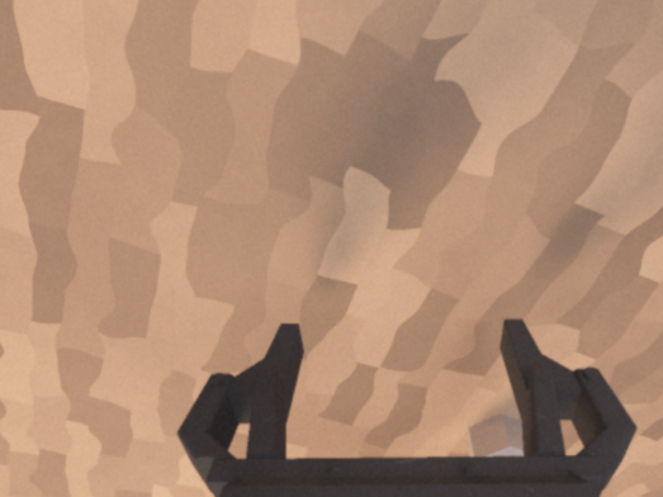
How far is the nut at pixel [496, 438] in front of your fingers, counting only the gripper's forward direction? Report lengths in centimeters.
Answer: 0.6 cm
In gripper coordinates, how is the spot at [200, 28] offset from the fingertips? Report lengths in centimeters.
Answer: 5.8 cm to the left, then 10.4 cm up, then 1.5 cm forward
what's the in-plane offset to the nut at pixel [496, 438] from the tool tip's line
Report lengths in centimeters.
Answer: 4.7 cm to the right, then 7.4 cm down
The spot at [166, 85]: lateral and vertical shift needed to align the TCP? Report lengths in centimeters.
Answer: 7.2 cm to the left, then 8.9 cm up
